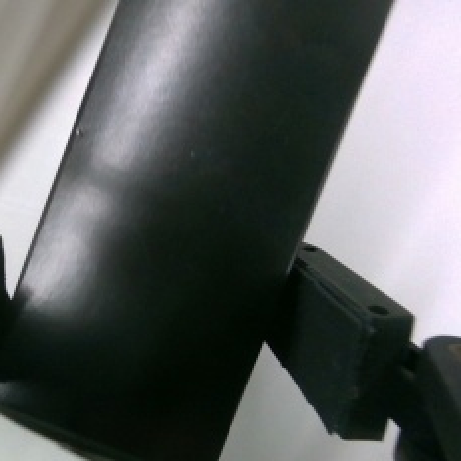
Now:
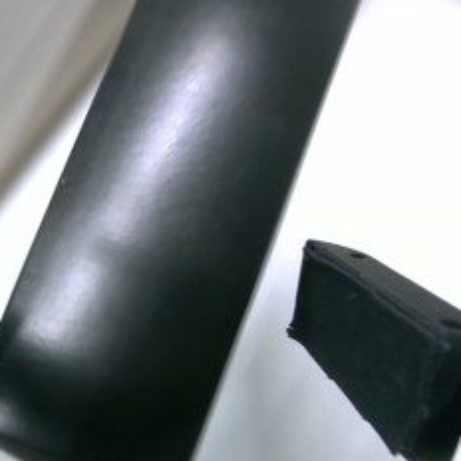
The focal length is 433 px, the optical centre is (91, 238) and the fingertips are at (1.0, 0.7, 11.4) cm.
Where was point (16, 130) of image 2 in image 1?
[13, 83]
